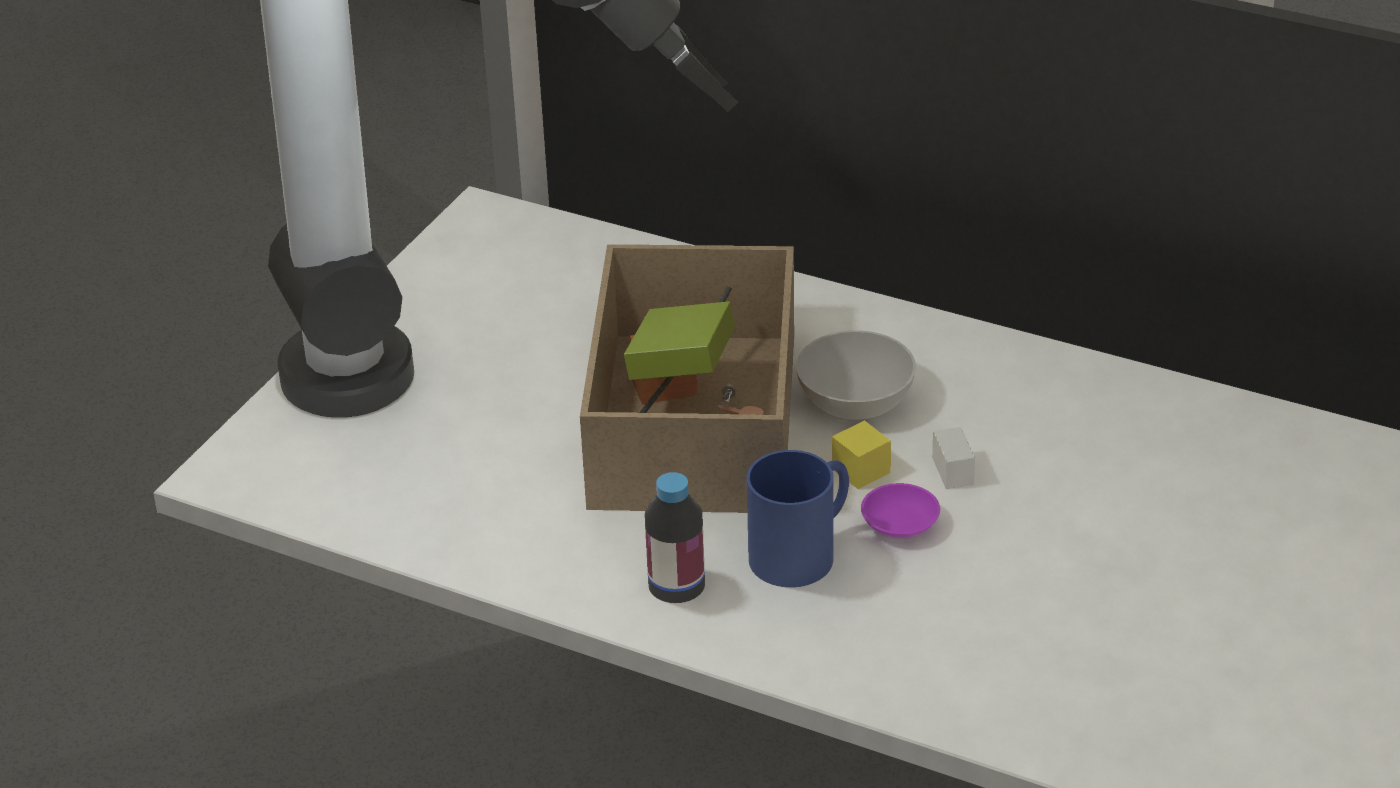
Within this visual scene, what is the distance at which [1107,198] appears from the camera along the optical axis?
9.857ft

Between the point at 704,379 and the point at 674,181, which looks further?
the point at 674,181

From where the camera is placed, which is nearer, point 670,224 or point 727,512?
point 727,512

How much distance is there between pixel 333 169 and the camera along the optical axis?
267.4 cm

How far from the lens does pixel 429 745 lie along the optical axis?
3669 mm

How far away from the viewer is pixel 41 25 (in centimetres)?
530.1

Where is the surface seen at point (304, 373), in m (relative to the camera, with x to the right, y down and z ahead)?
(-0.420, -0.022, 2.831)

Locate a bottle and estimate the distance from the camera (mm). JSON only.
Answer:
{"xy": [674, 542], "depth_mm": 2530}

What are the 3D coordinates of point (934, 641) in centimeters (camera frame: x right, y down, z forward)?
(22.2, 23.4, 252.4)

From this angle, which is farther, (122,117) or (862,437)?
(122,117)

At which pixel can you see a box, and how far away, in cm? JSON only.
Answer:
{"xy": [679, 341], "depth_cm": 270.8}

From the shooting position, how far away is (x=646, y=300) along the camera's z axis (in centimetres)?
289.0

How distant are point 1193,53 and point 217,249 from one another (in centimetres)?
226.8

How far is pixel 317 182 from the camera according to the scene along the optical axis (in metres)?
2.678

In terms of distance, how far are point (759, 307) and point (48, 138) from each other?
2465 millimetres

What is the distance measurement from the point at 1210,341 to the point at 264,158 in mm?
2326

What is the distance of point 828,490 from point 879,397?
29.8 centimetres

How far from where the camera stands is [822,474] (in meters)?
2.587

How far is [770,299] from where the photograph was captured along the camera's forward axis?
2879mm
